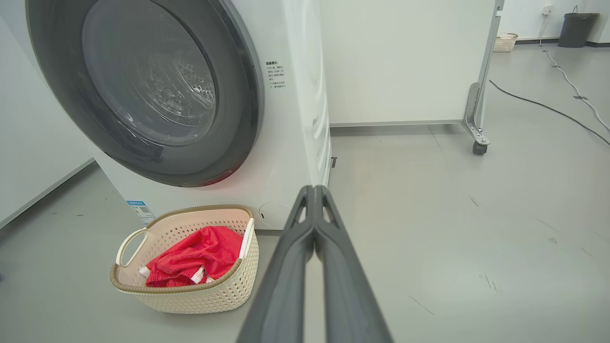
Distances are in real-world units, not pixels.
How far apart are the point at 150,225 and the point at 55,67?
359 mm

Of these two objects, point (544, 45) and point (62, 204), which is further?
point (544, 45)

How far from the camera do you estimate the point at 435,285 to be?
446mm

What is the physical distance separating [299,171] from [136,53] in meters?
0.385

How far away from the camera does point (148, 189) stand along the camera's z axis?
59.1 cm

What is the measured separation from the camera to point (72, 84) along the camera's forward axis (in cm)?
43.4

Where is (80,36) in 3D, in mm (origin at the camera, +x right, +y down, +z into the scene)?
(-388, -236, 392)

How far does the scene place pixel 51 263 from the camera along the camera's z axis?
0.656 meters

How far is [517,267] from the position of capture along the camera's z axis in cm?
44.5

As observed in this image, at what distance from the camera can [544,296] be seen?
389 millimetres

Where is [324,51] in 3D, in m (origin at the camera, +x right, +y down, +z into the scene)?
(0.085, -0.431, 0.843)

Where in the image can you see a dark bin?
[576,29]

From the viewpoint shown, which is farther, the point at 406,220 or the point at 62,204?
the point at 62,204

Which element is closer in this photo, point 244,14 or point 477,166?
point 244,14

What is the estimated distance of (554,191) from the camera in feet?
1.930

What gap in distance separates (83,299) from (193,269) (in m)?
0.337

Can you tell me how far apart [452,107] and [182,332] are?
3.508 feet

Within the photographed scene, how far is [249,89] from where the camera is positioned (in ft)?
1.212
